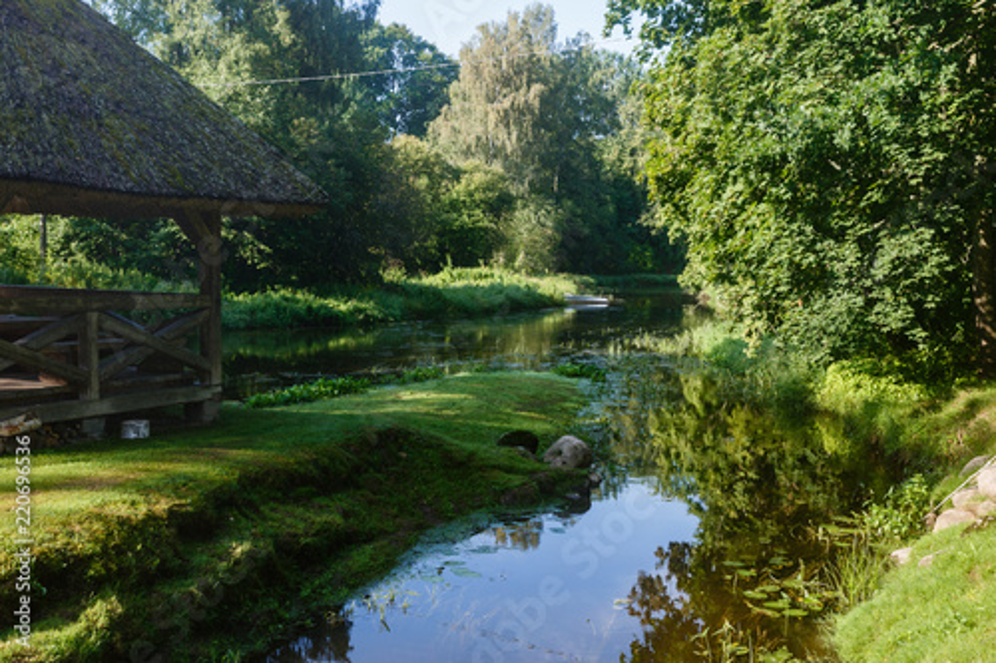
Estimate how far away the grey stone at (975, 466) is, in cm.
892.6
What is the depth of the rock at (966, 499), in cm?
798.0
